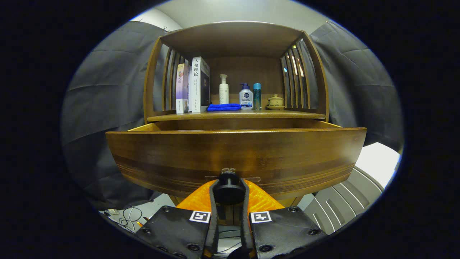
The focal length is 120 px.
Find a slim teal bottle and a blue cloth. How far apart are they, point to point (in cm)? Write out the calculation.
Slim teal bottle: pixel (256, 87), depth ≈ 48.3 cm
Blue cloth: pixel (230, 106), depth ≈ 45.8 cm
Gap across the image ≈ 16.1 cm
Depth gap = 48.3 - 45.8 = 2.5 cm
Total distance = √(gap across the image² + depth gap²) = √(16.1² + 2.5²) = 16.3 cm
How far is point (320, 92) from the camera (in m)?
0.25
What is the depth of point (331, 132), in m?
0.13
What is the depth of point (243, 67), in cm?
55.0
